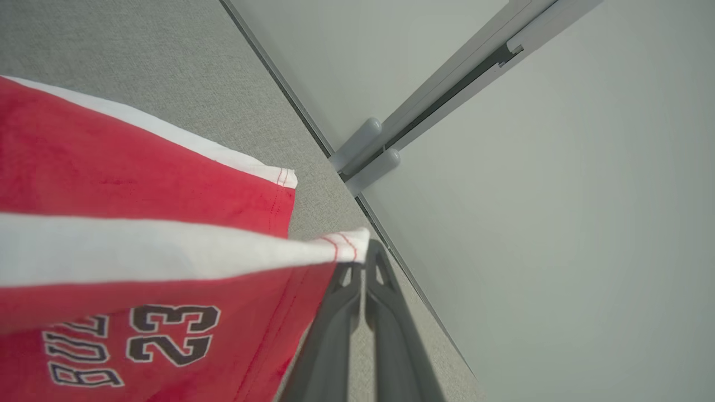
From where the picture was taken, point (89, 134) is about 16.4 cm away.
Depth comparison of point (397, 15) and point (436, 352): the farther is point (397, 15).
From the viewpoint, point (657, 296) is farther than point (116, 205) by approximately 24.3 cm.
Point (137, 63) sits 21.4 cm from the camera.
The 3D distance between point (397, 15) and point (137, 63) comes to 40.3 cm.
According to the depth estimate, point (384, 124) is 56.5 cm from the camera.
